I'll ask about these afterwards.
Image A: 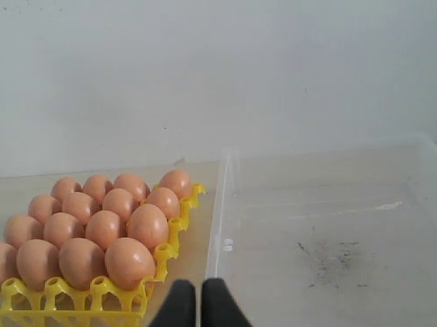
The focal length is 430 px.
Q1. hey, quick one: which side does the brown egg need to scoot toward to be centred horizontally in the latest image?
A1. right

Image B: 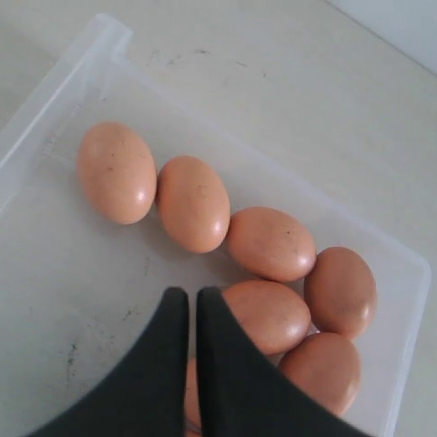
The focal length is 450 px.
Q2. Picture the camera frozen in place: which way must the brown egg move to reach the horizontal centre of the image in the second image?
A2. right

